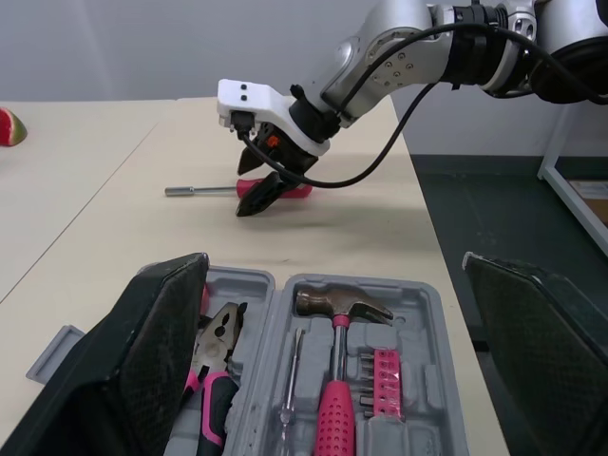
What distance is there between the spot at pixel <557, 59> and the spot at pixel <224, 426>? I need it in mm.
333 millimetres
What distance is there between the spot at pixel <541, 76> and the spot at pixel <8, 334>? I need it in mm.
458 millimetres
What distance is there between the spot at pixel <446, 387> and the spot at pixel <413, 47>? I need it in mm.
242 millimetres
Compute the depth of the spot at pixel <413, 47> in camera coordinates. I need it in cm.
28.2 centimetres
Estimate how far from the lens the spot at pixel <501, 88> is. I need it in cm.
30.4 centimetres
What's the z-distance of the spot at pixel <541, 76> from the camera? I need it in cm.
27.7 centimetres
